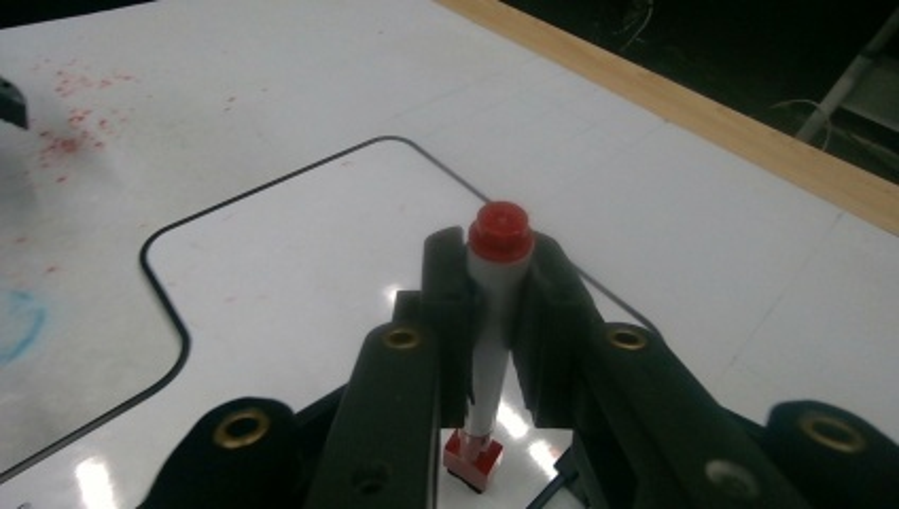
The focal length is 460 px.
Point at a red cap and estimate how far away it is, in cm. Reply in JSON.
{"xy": [501, 238], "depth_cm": 8.2}
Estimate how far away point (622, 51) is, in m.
1.708
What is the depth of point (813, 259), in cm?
24.8
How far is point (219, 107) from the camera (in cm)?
30.7
